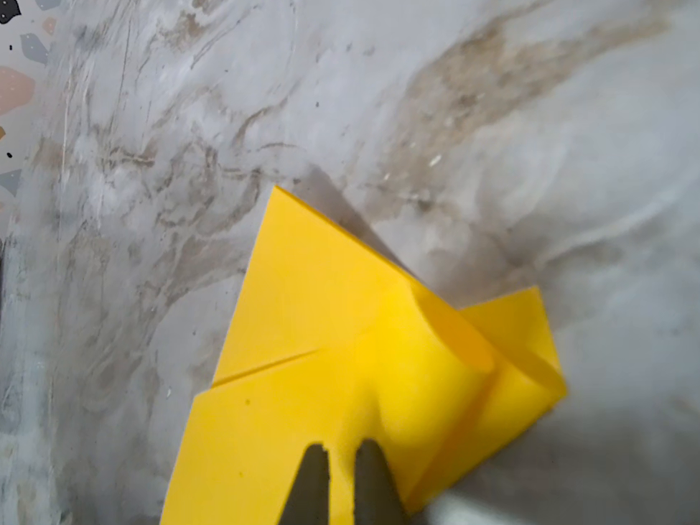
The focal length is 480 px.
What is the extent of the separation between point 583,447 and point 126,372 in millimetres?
191

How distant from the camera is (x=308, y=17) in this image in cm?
13.7

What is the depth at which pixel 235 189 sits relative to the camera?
0.159 meters

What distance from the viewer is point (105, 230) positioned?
0.873 feet

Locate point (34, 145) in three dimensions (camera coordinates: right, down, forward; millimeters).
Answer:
(-340, -119, 503)

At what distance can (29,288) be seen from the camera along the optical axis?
406 mm

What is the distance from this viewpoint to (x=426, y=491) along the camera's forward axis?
0.091 meters

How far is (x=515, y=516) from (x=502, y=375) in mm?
20

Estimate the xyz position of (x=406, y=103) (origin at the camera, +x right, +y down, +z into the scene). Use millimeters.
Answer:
(13, -33, 104)

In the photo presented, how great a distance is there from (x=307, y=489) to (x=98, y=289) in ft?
0.716

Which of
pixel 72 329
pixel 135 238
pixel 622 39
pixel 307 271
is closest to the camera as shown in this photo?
pixel 622 39

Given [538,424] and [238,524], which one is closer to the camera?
[538,424]

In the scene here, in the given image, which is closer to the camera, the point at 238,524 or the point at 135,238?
the point at 238,524

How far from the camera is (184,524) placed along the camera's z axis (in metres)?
0.155

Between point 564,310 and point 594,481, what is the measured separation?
22 millimetres

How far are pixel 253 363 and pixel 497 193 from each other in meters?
0.078

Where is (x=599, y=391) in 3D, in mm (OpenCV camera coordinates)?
(36, 17, 73)

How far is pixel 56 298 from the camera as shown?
32.8 centimetres

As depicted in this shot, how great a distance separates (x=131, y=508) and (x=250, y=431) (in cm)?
9.4

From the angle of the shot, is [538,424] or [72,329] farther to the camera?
[72,329]

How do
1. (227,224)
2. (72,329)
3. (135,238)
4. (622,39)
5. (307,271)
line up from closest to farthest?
(622,39), (307,271), (227,224), (135,238), (72,329)

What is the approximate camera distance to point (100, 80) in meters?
0.320

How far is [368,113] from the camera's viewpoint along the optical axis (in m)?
0.114
